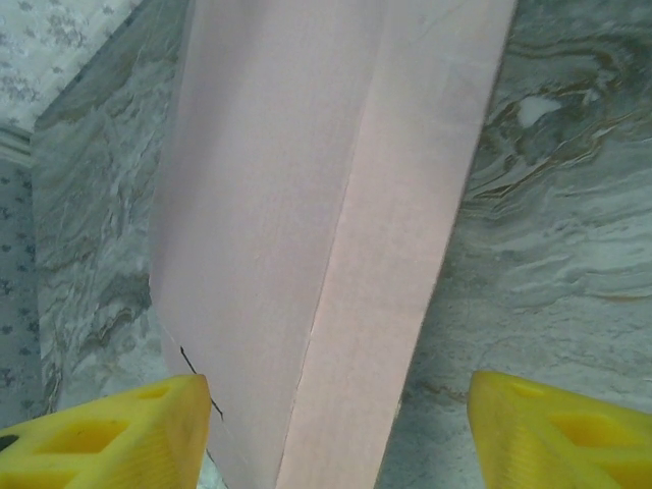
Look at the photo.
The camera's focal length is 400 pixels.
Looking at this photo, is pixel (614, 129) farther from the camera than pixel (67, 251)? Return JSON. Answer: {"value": false}
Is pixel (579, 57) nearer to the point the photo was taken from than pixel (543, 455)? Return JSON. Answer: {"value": false}
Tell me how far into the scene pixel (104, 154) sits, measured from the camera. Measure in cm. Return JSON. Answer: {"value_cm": 46.2}
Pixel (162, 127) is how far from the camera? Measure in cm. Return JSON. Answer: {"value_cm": 41.5}
